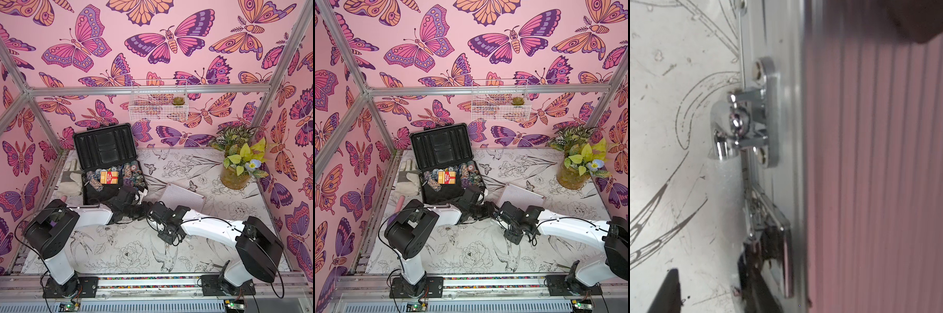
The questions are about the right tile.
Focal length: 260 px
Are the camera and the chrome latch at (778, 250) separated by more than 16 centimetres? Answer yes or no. no
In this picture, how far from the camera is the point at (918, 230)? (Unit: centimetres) 11.8 centimetres
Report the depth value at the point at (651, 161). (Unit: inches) 4.6 inches
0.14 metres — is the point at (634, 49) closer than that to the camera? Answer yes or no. yes
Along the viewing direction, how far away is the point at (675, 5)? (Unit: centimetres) 10.3 centimetres
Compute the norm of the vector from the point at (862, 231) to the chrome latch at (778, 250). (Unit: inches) 1.2 inches
